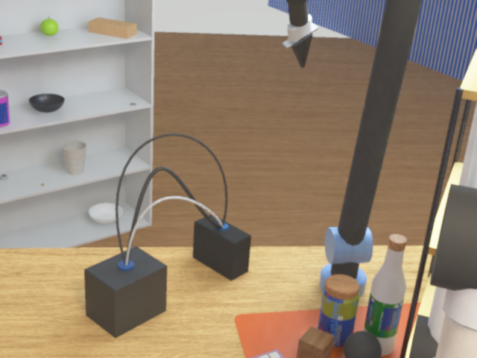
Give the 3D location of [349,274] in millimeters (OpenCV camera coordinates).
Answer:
(223, 193, 1462)

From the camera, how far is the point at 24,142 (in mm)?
2688

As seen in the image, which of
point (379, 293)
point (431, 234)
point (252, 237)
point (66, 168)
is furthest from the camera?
point (252, 237)

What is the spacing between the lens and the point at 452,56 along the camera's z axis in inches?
192.69

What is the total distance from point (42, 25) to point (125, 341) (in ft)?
4.91

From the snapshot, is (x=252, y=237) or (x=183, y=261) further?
(x=252, y=237)

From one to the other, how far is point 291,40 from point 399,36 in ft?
1.88

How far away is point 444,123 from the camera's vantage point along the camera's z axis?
415.2 centimetres

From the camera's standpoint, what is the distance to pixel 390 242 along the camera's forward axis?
4.077 ft

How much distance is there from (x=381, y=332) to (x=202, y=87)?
326.5cm

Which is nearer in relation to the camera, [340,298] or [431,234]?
[431,234]

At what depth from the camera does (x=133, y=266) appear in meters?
1.33

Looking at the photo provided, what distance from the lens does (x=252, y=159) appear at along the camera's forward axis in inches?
139.91

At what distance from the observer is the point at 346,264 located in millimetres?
1451

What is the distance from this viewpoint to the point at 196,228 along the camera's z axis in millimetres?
1532

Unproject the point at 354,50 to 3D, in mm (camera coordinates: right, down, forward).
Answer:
(854, -947, 5352)

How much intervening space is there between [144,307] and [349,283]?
38.0 centimetres
